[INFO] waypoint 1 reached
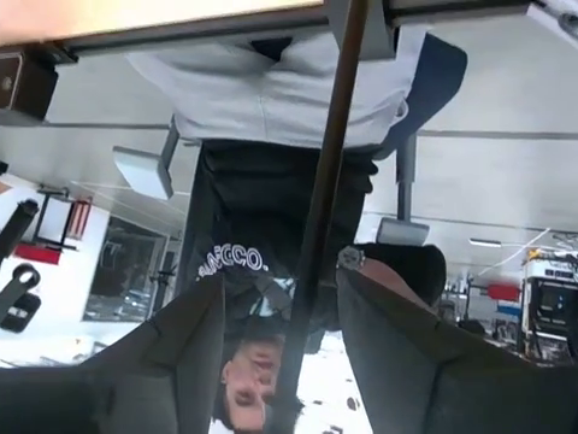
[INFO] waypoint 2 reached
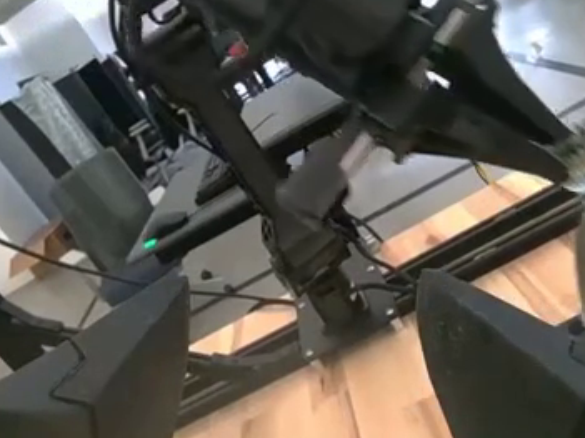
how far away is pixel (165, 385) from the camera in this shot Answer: 8.3cm
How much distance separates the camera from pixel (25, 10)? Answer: 484.3cm
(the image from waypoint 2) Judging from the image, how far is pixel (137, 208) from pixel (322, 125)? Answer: 184.9cm
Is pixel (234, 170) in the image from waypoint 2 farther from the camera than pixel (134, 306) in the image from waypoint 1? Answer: nope
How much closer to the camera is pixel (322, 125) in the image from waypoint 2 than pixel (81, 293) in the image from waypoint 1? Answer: 425.7cm
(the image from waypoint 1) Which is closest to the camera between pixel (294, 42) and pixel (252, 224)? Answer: pixel (294, 42)
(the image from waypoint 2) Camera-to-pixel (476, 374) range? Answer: 8.7cm
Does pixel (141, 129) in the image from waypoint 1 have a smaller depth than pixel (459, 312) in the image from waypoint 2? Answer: nope
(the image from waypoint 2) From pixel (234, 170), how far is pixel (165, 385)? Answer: 50.8cm
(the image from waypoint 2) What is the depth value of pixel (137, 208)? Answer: 272.5cm
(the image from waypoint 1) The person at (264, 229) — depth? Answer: 81.4cm
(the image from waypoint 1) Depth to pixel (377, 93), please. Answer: 66.1cm
